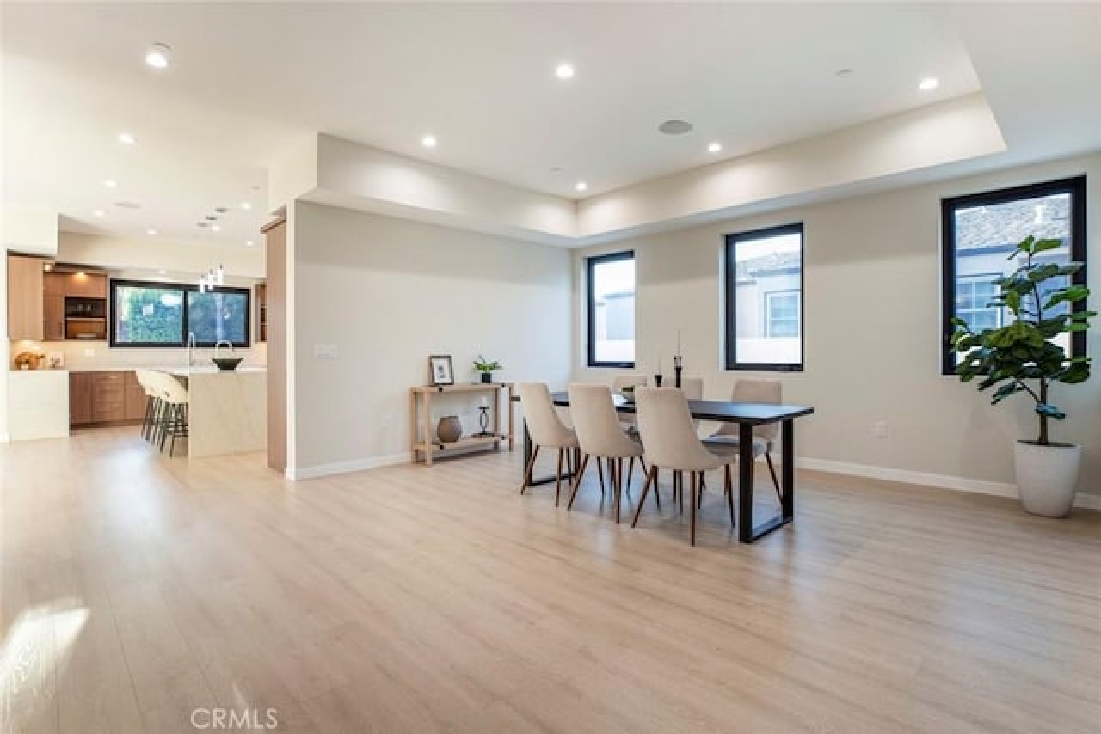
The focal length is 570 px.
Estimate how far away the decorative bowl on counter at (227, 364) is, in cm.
659.0
